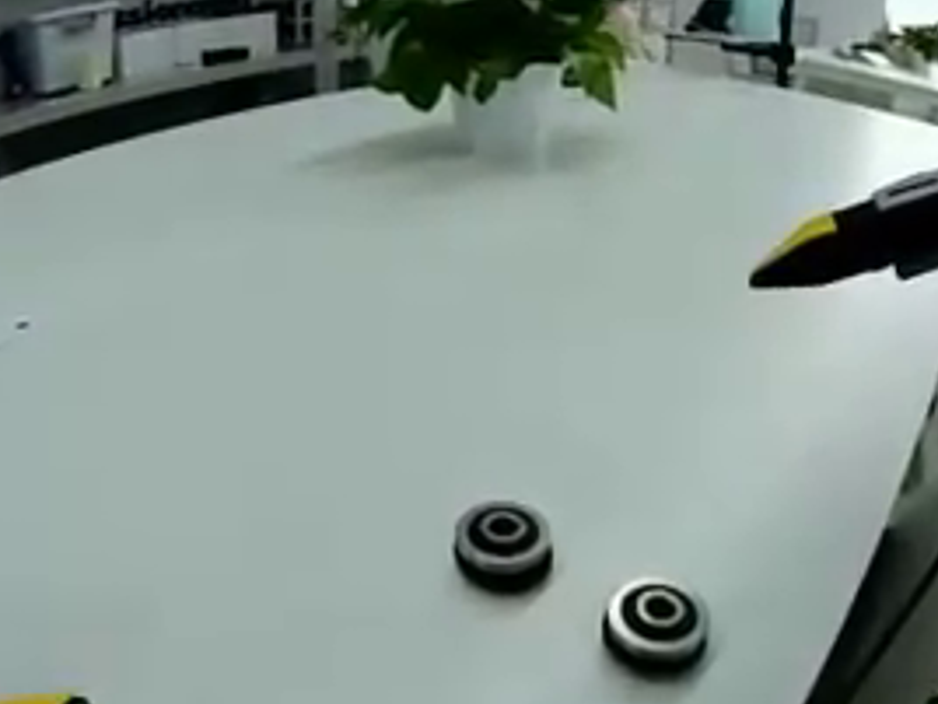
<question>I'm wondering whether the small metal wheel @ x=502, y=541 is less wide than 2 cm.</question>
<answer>No</answer>
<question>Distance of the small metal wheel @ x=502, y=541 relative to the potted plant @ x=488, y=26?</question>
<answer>roughly 72.8 cm</answer>
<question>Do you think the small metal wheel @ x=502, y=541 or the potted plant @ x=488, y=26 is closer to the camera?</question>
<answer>Pretty sure it's the small metal wheel.</answer>
